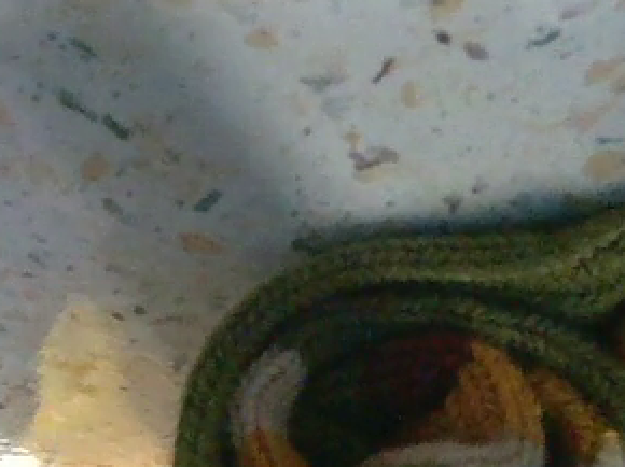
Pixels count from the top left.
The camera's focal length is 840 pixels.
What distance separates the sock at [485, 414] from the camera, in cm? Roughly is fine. 7 centimeters
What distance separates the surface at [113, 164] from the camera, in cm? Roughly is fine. 7 centimeters
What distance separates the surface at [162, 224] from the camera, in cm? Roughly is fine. 7 centimeters
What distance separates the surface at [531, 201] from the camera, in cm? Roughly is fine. 7 centimeters
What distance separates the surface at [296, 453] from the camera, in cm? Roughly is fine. 7 centimeters
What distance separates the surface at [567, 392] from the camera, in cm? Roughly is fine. 8 centimeters
